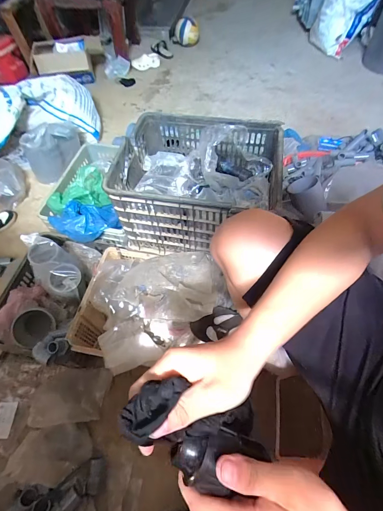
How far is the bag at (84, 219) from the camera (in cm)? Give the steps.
Opposite edges: (48, 221), (119, 221)
Real size ≈ 25.6 cm
Size in pixels = 119 - 48 = 71 px
Focal length ≈ 270 px
Depth = focal length · real size / size in pixels = 270 · 25.6 / 71 = 97.4 cm
